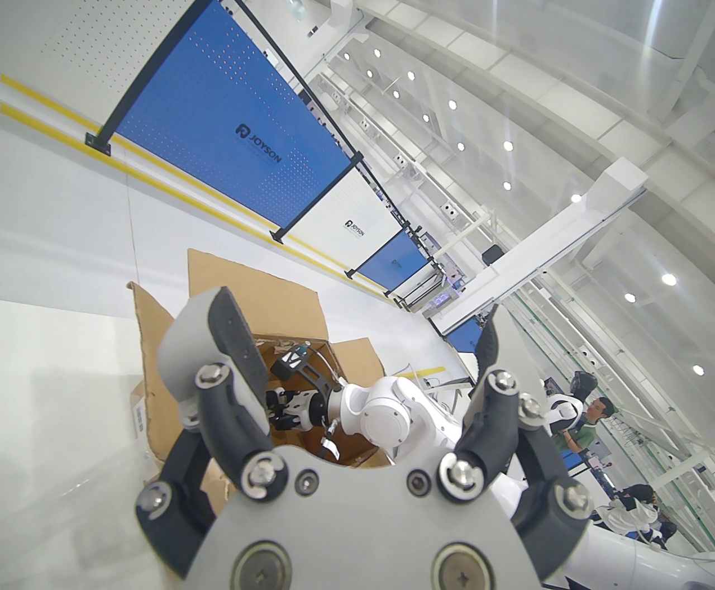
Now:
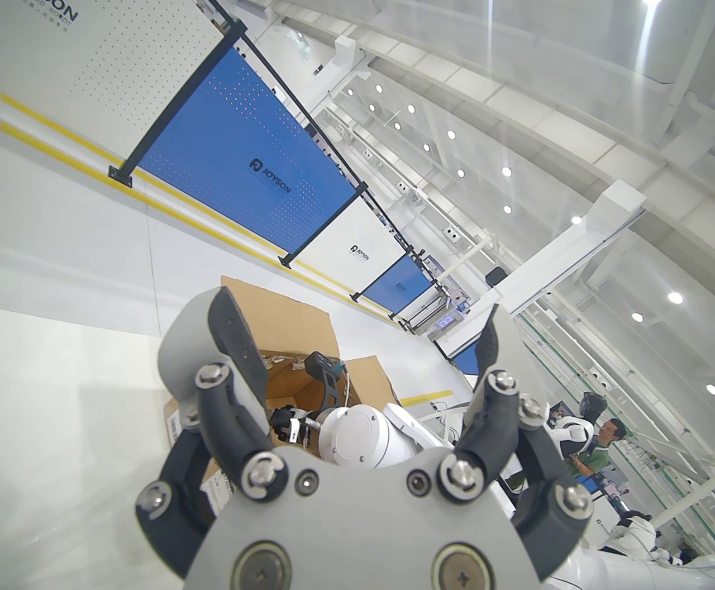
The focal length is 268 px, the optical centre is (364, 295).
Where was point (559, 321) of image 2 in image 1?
[553, 300]
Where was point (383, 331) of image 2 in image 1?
[377, 308]
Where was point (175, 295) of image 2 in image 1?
[159, 271]
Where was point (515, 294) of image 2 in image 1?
[511, 273]
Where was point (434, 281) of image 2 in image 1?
[431, 259]
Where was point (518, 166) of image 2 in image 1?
[520, 140]
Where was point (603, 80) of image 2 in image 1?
[611, 53]
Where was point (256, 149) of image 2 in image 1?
[243, 114]
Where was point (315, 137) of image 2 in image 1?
[310, 105]
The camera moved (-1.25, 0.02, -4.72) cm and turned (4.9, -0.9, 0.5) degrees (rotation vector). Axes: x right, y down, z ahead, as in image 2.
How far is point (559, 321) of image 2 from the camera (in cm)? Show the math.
In image 1: (553, 300)
Lens distortion: small
Without the rotation = (553, 300) rotated by (-4.9, 0.9, -0.5) degrees = (560, 322)
Disparity in x = 560 - 559 = 1 px, too small to triangulate
Depth by eye ≈ 787.7 cm
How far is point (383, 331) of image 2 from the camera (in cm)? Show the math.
In image 1: (377, 308)
Lens distortion: small
Without the rotation = (377, 308) rotated by (-4.9, 0.9, -0.5) degrees = (382, 331)
Disparity in x = 382 - 383 = -1 px, too small to triangulate
Depth by eye ≈ 425.9 cm
